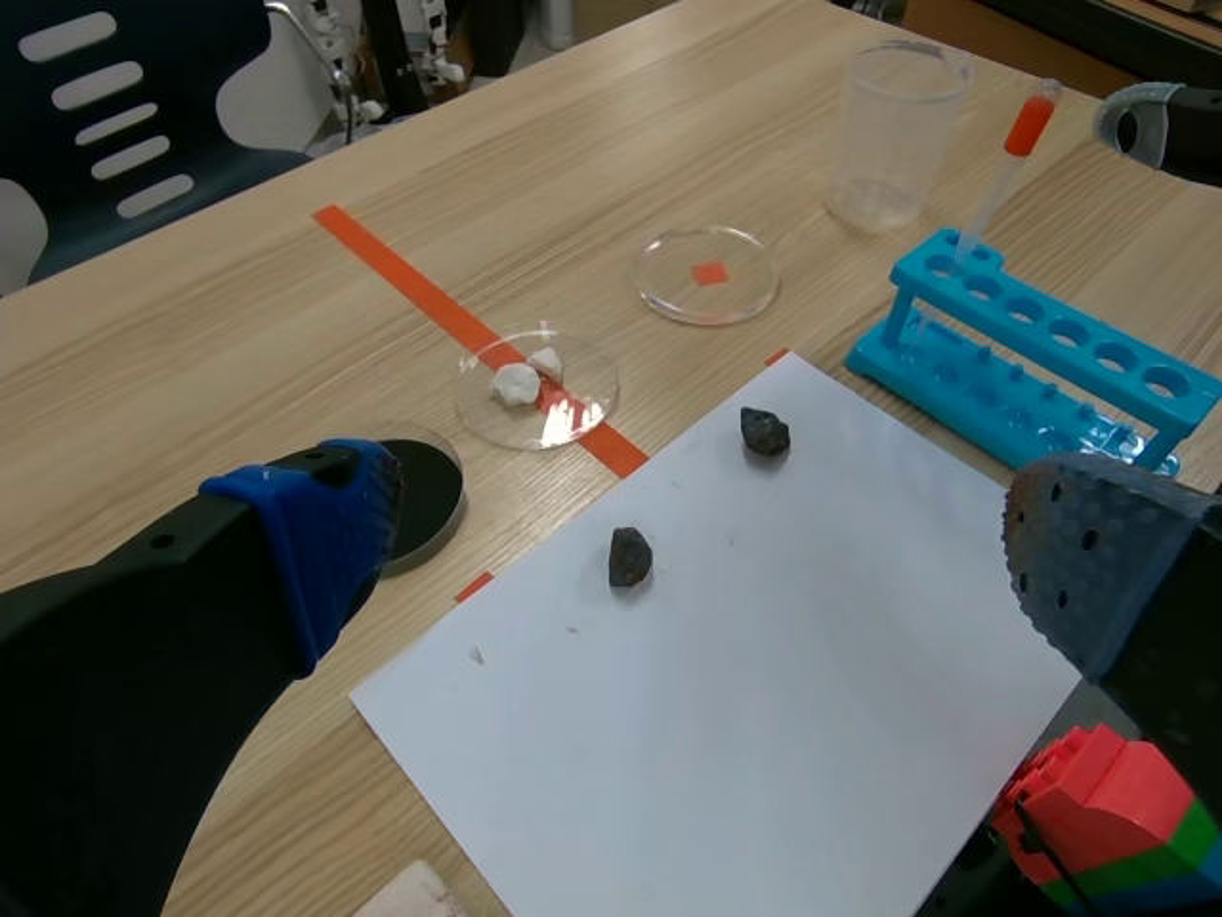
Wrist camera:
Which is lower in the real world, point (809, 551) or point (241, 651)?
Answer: point (809, 551)
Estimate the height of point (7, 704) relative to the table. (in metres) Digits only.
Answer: 0.255
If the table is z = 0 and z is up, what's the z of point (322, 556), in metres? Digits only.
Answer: 0.227
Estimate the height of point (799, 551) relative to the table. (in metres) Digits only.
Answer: 0.000
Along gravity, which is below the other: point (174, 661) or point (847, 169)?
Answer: point (847, 169)
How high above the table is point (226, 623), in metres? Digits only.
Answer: 0.235
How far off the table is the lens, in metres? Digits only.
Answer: 0.309
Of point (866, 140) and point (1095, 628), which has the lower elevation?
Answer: point (866, 140)
